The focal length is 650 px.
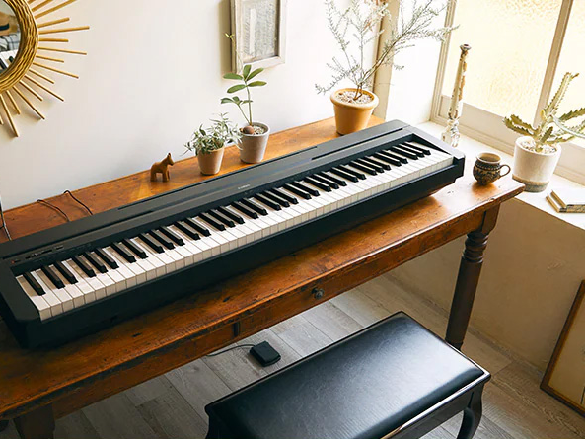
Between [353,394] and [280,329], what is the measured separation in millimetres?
1000

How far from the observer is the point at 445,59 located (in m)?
2.77

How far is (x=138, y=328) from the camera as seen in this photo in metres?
1.50

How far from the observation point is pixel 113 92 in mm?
2016

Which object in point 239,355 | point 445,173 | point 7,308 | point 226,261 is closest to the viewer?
point 7,308

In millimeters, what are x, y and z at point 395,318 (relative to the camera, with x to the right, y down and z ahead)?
(307, 296, 1942)

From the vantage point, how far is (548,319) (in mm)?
2420

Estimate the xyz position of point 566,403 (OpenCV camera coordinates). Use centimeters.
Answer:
(100, 67, 238)

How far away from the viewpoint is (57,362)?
1383mm

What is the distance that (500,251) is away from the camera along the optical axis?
8.30 feet

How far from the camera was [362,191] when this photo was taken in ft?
6.03

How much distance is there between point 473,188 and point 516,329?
73 cm

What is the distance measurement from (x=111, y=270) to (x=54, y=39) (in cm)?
76

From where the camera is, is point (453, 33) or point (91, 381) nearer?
point (91, 381)

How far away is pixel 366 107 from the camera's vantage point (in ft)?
7.57

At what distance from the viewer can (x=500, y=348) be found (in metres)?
2.63

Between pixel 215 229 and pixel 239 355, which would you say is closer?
pixel 215 229

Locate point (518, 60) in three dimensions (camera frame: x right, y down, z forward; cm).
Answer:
(89, -62, 255)

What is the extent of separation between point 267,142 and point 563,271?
45.6 inches

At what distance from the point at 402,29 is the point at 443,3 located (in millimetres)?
244

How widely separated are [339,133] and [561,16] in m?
0.89

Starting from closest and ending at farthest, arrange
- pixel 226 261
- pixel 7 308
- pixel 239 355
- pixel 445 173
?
pixel 7 308 → pixel 226 261 → pixel 445 173 → pixel 239 355

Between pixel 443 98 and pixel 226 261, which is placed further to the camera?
pixel 443 98
